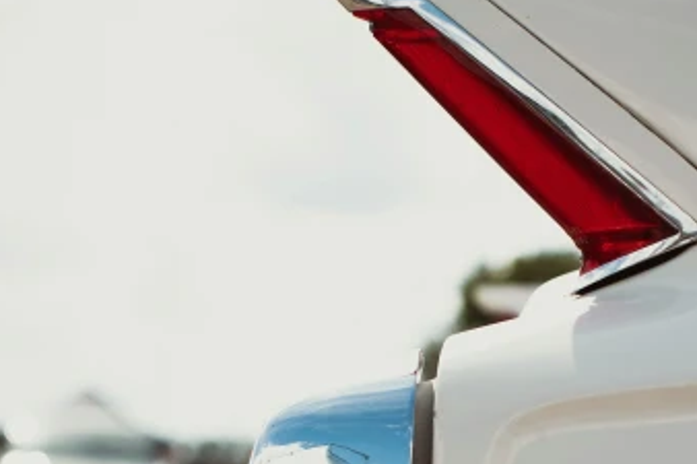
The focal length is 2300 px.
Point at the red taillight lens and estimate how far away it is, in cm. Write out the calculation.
Position in the image: (522, 143)
Endpoints: (374, 7), (646, 246)
Size in pixels = sqrt((646 - 374)^2 + (246 - 7)^2) = 362 px
Real size ≈ 26.4 cm
Distance from the camera = focal length * real size / size in pixels = 2300 * 26.4 / 362 = 167.7 cm
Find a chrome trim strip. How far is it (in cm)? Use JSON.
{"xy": [566, 126], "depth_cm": 165.7}
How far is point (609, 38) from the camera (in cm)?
165.2
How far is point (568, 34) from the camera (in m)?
1.653
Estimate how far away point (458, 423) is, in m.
1.599
